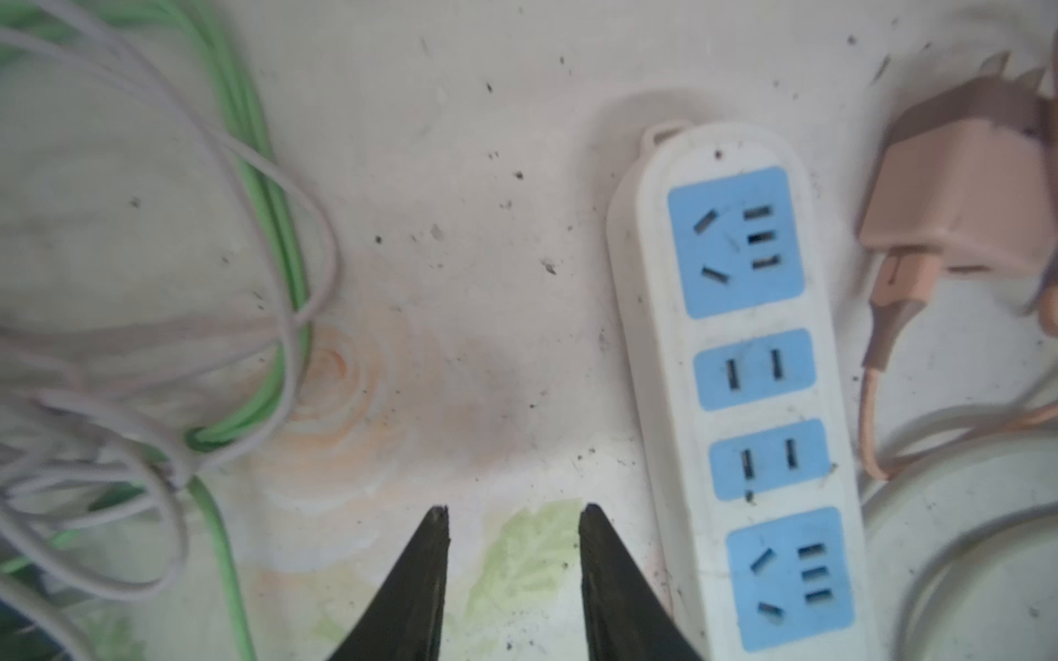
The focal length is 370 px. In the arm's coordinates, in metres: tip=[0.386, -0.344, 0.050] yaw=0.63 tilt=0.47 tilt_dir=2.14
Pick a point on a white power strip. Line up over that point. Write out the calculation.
White power strip: pixel (718, 267)
Where the gripper would land: (509, 475)
Error right in the image: about 0.057 m
Error up in the image: about 0.064 m
Image right, in the arm's axes = (cos(yaw), sin(yaw)) = (cos(0.63), sin(0.63)) = (0.808, 0.589)
Image up, in the arm's axes = (-sin(yaw), cos(yaw)) = (-0.589, 0.808)
Move = error right * image right + error up * image up = 0.057 * (0.808, 0.589) + 0.064 * (-0.589, 0.808) = (0.008, 0.085) m
Target = tip + move = (0.386, -0.344) + (0.008, 0.085) = (0.394, -0.259) m
Distance to move = sqrt(0.008^2 + 0.085^2) = 0.085 m
Lined up already (within 0.02 m)? 0.085 >= 0.02, so no
